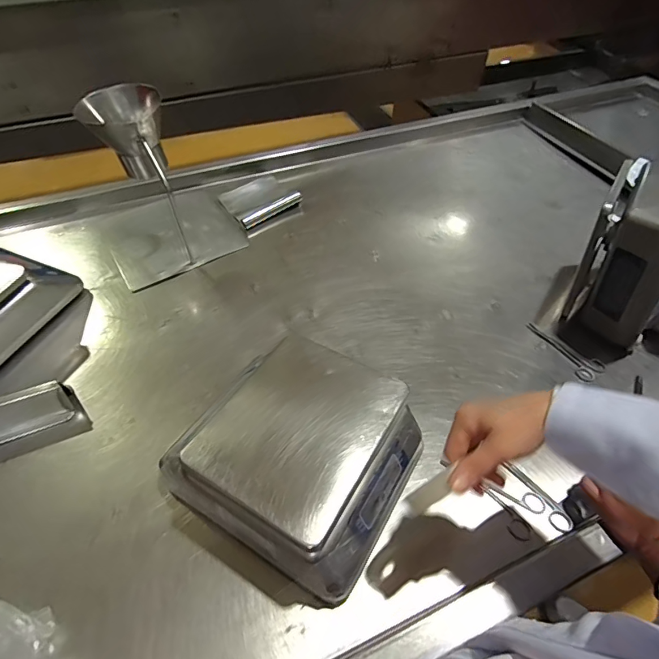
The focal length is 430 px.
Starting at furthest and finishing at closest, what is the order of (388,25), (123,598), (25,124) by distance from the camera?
(388,25) → (25,124) → (123,598)

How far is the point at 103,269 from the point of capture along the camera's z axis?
85.0 cm

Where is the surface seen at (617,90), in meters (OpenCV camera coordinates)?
(0.929, -0.770, 1.371)

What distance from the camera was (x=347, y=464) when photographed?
1.517ft

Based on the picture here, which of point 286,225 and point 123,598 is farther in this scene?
point 286,225

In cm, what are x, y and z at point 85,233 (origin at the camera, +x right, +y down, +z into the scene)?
(-53.5, -21.1, 93.4)

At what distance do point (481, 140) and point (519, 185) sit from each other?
0.612 ft

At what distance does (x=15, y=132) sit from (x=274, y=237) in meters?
1.050

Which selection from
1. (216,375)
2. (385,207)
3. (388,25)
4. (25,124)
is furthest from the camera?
(388,25)

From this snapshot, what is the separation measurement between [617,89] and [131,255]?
1549 millimetres

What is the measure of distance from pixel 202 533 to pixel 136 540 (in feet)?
0.279

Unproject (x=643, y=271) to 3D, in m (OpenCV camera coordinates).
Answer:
(0.460, -0.085, 0.622)

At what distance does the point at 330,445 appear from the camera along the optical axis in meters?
0.476

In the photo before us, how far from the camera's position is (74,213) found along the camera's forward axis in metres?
1.015

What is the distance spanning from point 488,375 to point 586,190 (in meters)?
0.642

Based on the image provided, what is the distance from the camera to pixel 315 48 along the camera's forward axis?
146.1 cm

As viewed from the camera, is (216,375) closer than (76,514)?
No

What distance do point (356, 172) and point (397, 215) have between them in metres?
0.168

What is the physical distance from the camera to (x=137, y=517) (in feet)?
1.813

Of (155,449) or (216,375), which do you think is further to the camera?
(216,375)

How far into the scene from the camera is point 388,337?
771 millimetres

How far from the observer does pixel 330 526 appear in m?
0.422

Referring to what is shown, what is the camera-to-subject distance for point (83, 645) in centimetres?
46.8
